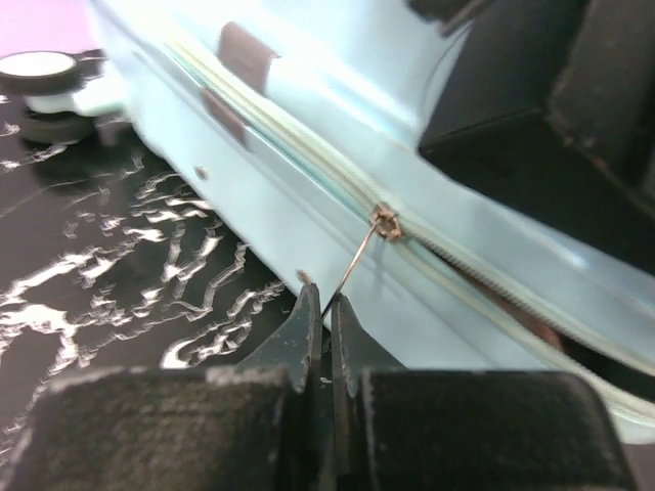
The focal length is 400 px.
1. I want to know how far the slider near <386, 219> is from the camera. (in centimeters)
Approximately 13.9 cm
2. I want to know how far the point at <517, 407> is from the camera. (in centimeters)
Approximately 3.1 cm
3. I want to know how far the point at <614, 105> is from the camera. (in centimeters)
Approximately 4.5 cm
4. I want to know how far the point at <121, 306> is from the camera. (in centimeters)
Approximately 23.0 cm
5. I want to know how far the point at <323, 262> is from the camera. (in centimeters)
Approximately 19.0 cm
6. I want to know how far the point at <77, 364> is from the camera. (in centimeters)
Approximately 20.5 cm
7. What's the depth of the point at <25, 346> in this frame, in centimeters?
Approximately 20.4 cm
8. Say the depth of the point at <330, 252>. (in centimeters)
Approximately 18.1 cm
